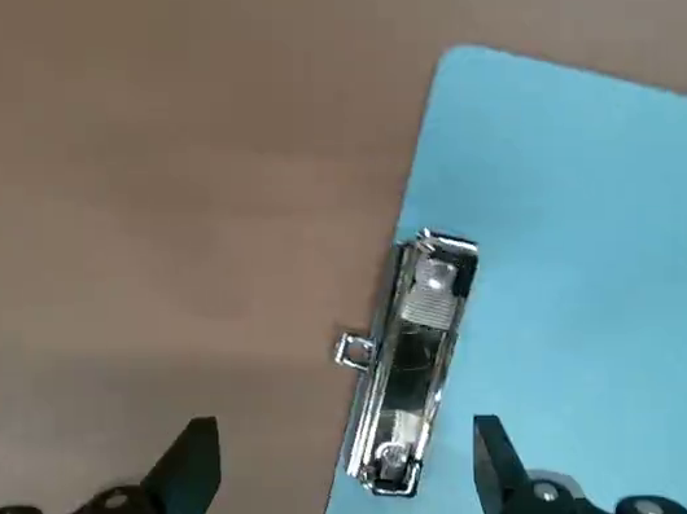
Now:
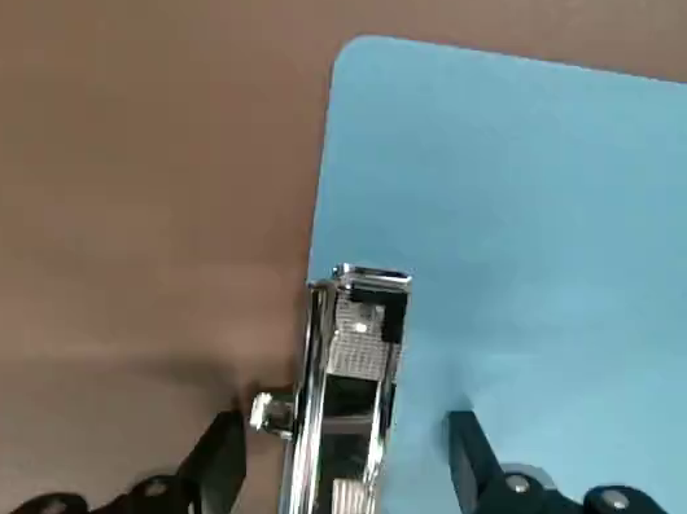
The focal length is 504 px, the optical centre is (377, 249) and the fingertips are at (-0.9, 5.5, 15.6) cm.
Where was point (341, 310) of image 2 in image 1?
[420, 266]
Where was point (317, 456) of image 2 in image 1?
[385, 389]
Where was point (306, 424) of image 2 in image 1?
[380, 358]
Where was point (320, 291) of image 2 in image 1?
[406, 248]
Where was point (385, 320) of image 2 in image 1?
[456, 278]
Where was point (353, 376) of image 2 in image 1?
[423, 323]
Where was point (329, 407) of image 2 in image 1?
[400, 347]
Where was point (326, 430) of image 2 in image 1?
[395, 367]
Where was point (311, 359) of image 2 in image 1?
[390, 305]
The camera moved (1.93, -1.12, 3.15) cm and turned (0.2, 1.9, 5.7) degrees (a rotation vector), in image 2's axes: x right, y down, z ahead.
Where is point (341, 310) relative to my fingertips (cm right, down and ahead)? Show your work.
In image 1: (420, 266)
Lens distortion: small
Without the rotation = (420, 266) rotated by (-0.2, -1.9, -5.7) degrees = (405, 264)
Disparity in x = 405 - 341 = 64 px
Pixels from centre = 405 - 377 = 28 px
Depth = (focal length * move right - pixels from centre * move ahead) / disparity = (504 * 1.93 - 28 * 3.15) / 64 = (972.72 - 88.2) / 64 = 884.52 / 64 = 13.8 cm
Right of the camera = (x - centre x) * depth / focal length = (341 - 377) * 13.8 / 504 = -1.0 cm
Down from the camera = (y - centre y) * depth / focal length = (310 - 249) * 13.8 / 504 = 1.7 cm
From the fingertips = (right, down, depth) - fingertips = (-1.0, 1.7, 13.8) - (-0.9, 5.5, 15.6) = (-0.1, -3.8, -1.8) cm
Between the fingers? no
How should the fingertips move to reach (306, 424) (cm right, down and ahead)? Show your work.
In image 1: (380, 358)
Lens distortion: small
Without the rotation = (380, 358) rotated by (-0.2, -1.9, -5.7) degrees = (374, 360)
Disparity in x = 374 - 306 = 68 px
Pixels from centre = 374 - 377 = -3 px
Depth = (focal length * move right - pixels from centre * move ahead) / disparity = (504 * 1.93 - (-3) * 3.15) / 68 = (972.72 - (-9.45)) / 68 = 982.17 / 68 = 14.4 cm
Right of the camera = (x - centre x) * depth / focal length = (306 - 377) * 14.4 / 504 = -2.0 cm
Down from the camera = (y - centre y) * depth / focal length = (424 - 249) * 14.4 / 504 = 5.0 cm
From the fingertips = (right, down, depth) - fingertips = (-2.0, 5.0, 14.4) - (-0.9, 5.5, 15.6) = (-1.1, -0.5, -1.2) cm
Between the fingers? yes
